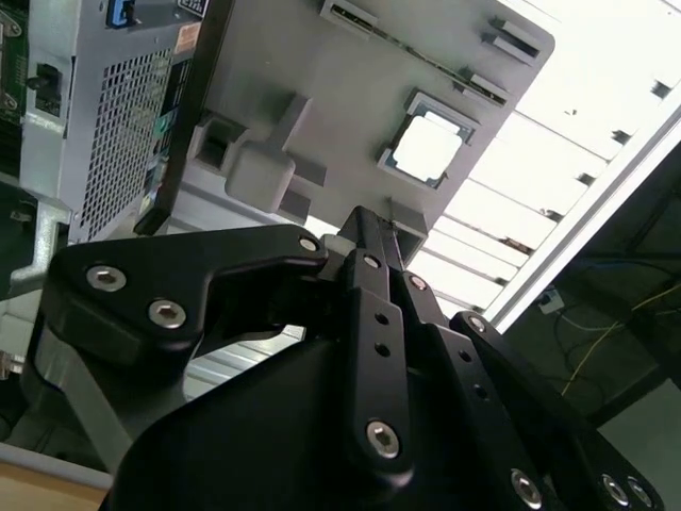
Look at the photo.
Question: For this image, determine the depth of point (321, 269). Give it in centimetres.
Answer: About 11.5 cm

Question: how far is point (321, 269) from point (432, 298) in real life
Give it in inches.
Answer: About 1.3 in

